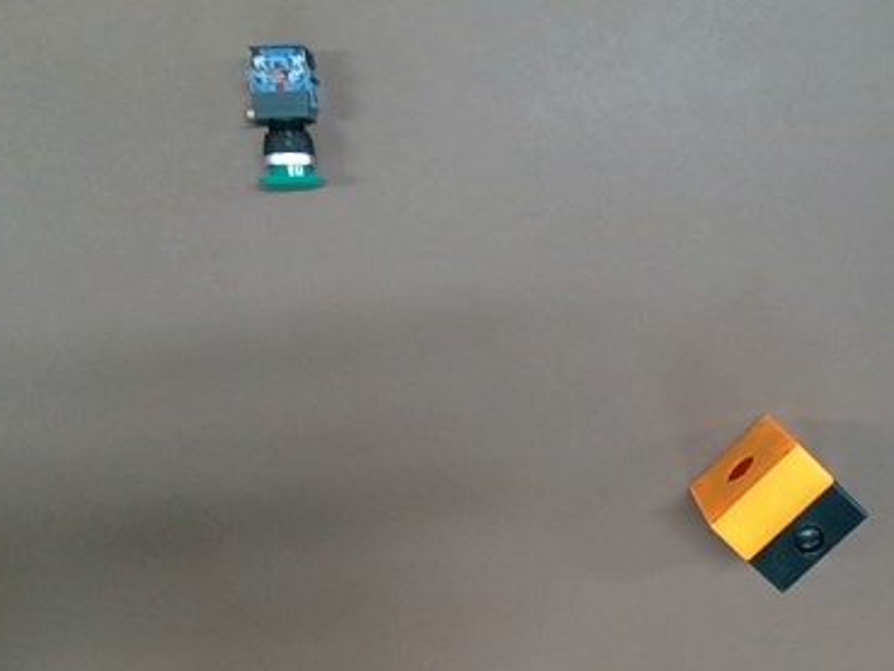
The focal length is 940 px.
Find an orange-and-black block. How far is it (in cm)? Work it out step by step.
Position in the image: (771, 502)
Opposite edges: (725, 453), (822, 554)
Size in the image = √((822 − 725)² + (554 − 453)²) = 140 px
True size ≈ 9.0 cm
Depth = focal length × true size / size in the image = 940 × 9.0 / 140 = 60.4 cm
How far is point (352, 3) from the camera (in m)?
0.548
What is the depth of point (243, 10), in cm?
54.9
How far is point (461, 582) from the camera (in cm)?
65.4
